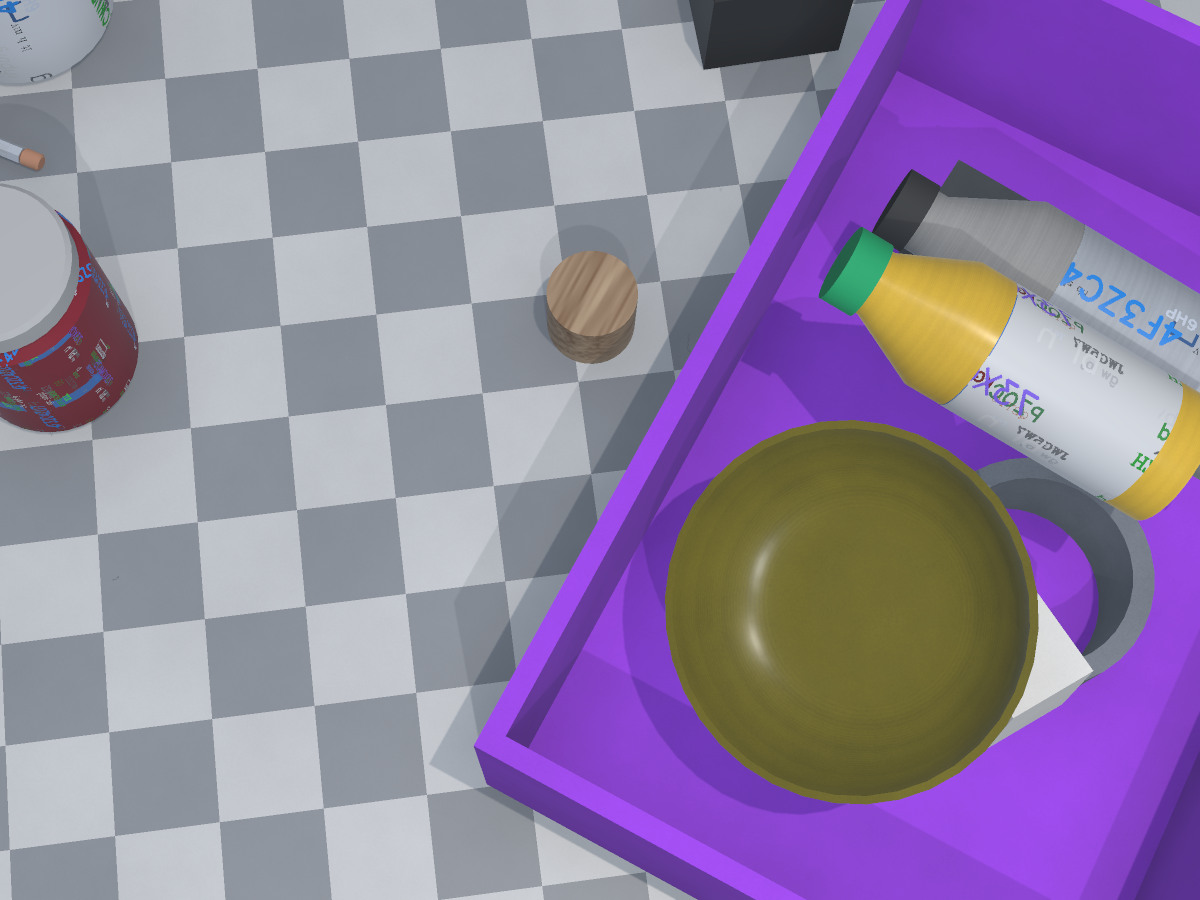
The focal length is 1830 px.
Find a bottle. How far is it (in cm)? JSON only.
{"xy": [1024, 372], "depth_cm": 64.8}
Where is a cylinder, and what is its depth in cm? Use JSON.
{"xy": [591, 306], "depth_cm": 77.0}
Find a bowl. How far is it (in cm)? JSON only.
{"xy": [851, 612], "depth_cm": 68.1}
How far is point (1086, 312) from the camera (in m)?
0.693
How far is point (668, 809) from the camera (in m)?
0.742
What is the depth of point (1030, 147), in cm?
83.0
